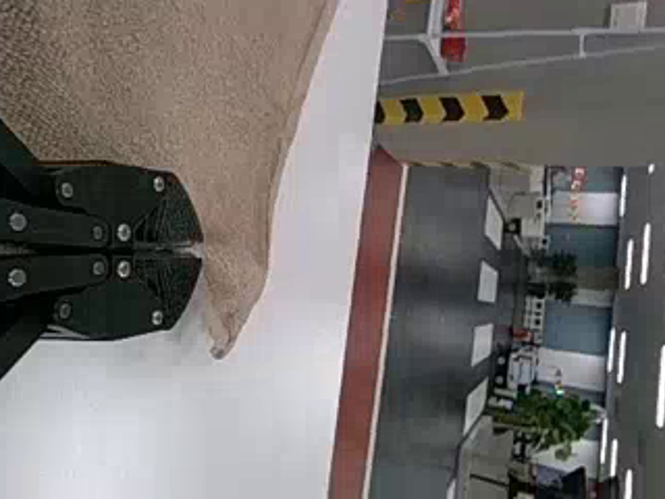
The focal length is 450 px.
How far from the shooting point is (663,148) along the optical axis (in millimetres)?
2042

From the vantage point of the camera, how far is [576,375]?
45.920 ft

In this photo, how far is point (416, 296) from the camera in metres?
3.63

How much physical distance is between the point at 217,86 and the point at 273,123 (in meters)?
0.05

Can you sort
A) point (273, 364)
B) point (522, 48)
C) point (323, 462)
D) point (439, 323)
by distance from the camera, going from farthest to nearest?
point (439, 323) > point (522, 48) > point (323, 462) > point (273, 364)

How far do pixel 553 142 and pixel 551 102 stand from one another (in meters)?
0.41

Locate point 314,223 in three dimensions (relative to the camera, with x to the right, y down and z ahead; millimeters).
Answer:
(-15, -22, 391)

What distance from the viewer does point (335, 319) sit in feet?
1.43

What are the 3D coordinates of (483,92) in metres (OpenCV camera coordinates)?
(0.658, -0.686, 1.932)

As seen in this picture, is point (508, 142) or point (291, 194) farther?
point (508, 142)

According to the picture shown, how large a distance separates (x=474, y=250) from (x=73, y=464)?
5.98 m

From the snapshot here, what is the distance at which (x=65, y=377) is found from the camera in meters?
0.21

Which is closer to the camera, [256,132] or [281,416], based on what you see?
[256,132]

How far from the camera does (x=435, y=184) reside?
12.553 feet

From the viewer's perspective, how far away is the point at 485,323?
7169 millimetres

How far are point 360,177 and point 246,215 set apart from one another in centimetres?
19.3

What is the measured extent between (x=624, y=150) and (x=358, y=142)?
224.3 centimetres

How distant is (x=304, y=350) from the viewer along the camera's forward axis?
0.39 metres

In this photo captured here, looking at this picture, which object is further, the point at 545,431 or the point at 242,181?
the point at 545,431

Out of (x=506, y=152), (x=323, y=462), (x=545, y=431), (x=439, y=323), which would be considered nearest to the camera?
(x=323, y=462)

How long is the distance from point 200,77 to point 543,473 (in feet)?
46.19

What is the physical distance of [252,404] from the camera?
13.06 inches

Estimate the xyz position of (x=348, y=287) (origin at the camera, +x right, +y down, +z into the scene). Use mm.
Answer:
(16, 38, 454)
